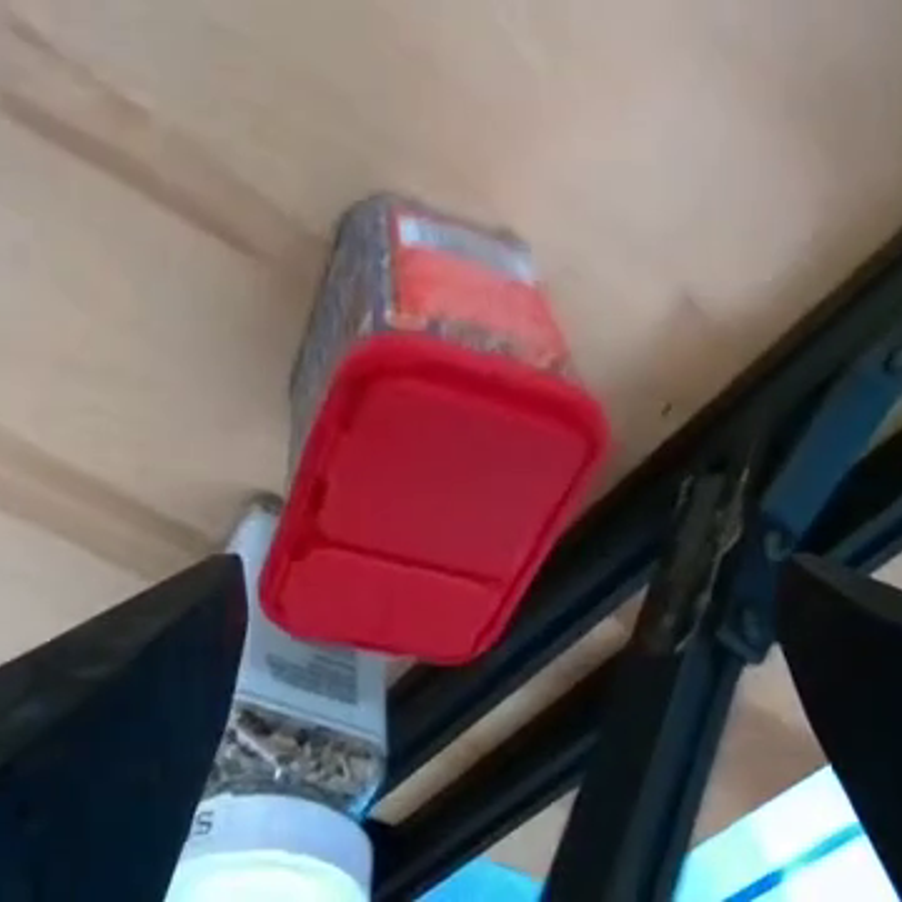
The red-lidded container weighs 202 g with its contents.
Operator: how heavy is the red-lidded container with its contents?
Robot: 202 g
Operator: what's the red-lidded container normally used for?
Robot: It's normally used for storing and dispensing dried herbs or spices.
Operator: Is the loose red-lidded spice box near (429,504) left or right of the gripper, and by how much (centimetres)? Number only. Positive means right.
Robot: -1.4
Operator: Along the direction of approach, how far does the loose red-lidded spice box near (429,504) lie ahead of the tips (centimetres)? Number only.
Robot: 3.8
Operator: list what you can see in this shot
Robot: A red-lidded spice container, a white-capped spice container, a pale wood-look surface, black metal bars and two dark gripper fingers.
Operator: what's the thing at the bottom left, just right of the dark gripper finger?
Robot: It's a clear spice or herb container with a white cap and a pale label.
